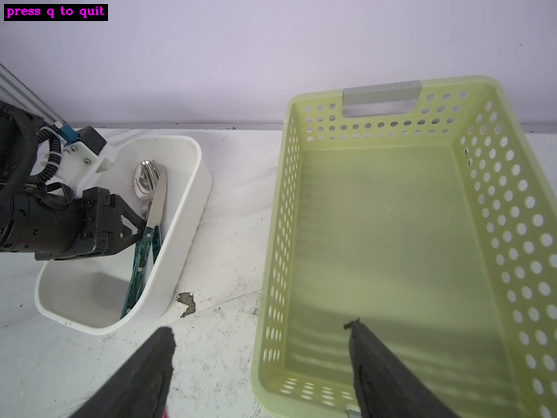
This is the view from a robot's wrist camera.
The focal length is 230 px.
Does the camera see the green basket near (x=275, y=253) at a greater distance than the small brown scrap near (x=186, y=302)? no
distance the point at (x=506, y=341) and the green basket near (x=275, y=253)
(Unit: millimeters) 208mm
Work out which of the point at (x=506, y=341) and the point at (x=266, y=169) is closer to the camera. the point at (x=506, y=341)
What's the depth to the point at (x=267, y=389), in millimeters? 164mm
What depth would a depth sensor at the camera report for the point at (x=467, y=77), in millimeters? 257mm
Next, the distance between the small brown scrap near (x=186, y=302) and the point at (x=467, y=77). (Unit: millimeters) 388mm
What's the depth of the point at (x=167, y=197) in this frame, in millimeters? 358mm
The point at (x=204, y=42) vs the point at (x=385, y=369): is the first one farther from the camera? yes
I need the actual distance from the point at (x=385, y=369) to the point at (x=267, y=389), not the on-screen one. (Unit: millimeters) 123mm
